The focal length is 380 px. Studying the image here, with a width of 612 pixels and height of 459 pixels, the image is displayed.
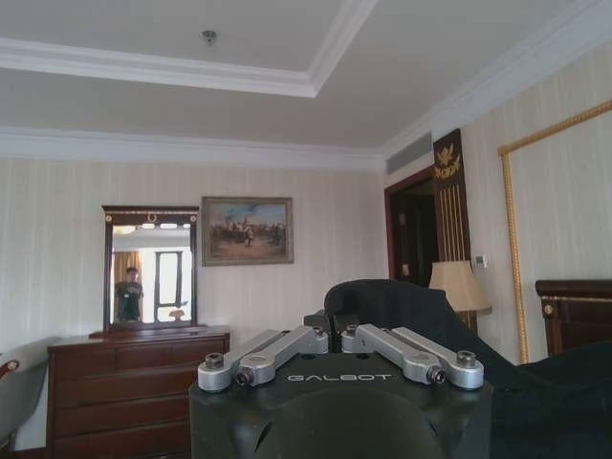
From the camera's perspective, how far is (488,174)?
2384 millimetres

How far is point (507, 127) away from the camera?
2.232 m

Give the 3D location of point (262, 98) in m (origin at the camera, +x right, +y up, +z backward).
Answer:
(-0.309, 0.939, -2.583)

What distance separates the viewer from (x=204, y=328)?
2.962 metres

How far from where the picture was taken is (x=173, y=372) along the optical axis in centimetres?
259.4

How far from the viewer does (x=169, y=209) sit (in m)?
3.084

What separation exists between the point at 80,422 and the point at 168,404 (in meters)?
0.533

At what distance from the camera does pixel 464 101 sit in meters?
2.578

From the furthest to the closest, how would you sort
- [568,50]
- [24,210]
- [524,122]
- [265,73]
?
[24,210] → [265,73] → [524,122] → [568,50]

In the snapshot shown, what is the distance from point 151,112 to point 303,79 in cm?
112.6

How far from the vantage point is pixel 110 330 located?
9.447ft

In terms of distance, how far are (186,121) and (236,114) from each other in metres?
0.409

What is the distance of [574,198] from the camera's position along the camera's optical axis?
1834 millimetres

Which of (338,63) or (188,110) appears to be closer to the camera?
(338,63)

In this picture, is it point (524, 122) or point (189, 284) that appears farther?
point (189, 284)

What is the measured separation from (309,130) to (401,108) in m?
0.775

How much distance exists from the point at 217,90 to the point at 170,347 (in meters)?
1.774

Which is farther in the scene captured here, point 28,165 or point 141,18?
point 28,165

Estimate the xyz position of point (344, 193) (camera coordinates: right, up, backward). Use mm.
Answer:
(358, 395, -3636)

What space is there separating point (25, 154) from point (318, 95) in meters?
2.322

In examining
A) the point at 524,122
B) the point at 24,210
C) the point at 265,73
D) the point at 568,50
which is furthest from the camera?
the point at 24,210

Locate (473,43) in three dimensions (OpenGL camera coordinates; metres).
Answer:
(0.911, 1.049, -2.050)

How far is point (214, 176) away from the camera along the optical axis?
3.306 meters
